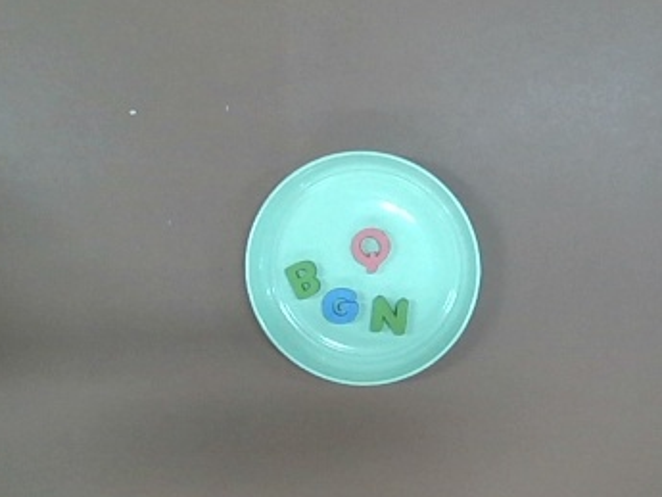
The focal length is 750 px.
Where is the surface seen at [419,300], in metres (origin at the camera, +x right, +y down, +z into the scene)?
(0.077, 0.045, 0.643)

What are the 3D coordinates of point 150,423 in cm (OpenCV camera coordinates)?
(-16.2, 15.9, 69.4)

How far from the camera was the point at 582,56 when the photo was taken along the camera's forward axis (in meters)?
0.61

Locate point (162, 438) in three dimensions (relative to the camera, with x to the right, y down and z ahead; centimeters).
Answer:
(-15.2, 17.4, 69.3)

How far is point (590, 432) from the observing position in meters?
0.63

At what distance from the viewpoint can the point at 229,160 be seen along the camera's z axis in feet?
2.18

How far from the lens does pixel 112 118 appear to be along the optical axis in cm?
67.9

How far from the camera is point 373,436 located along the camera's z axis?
0.66 meters

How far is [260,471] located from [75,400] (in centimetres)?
17.9

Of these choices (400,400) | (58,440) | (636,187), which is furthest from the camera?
(58,440)

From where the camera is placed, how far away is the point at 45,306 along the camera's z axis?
2.301 feet

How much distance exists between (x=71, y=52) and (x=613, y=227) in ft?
1.59

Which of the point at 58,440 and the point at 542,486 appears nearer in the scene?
the point at 542,486

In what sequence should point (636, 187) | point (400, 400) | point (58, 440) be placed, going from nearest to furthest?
point (636, 187), point (400, 400), point (58, 440)

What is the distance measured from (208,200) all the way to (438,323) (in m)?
0.23

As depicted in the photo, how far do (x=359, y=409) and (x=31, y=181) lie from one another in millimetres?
349

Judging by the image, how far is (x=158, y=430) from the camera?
69.3cm

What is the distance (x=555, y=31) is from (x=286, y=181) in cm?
25.6

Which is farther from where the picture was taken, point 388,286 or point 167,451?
point 167,451

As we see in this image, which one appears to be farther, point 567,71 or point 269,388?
point 269,388

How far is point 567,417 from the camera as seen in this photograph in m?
0.63

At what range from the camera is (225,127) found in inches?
26.14

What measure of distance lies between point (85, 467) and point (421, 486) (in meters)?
0.31
